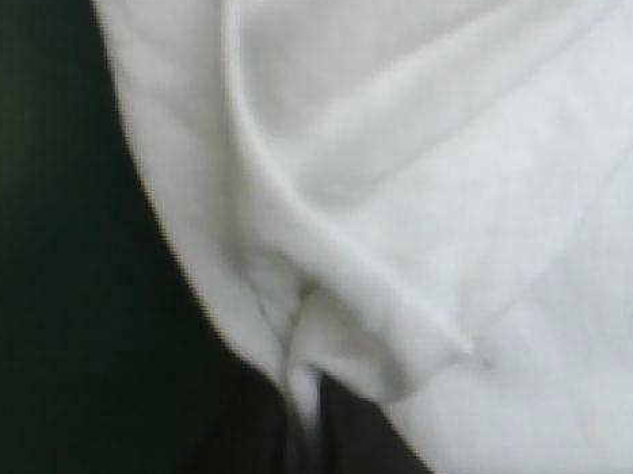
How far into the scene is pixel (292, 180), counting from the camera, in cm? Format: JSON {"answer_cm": 10.0}
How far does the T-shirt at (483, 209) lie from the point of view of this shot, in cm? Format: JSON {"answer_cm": 10.7}
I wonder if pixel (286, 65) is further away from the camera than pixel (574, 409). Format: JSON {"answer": false}
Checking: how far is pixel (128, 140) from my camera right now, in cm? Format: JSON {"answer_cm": 10.1}
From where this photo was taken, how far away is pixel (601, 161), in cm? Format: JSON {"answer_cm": 10.6}
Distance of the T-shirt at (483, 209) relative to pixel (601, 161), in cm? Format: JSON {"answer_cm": 2.0}
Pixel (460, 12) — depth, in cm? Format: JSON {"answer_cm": 9.5}
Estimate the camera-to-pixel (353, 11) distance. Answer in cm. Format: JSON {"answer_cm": 9.3}
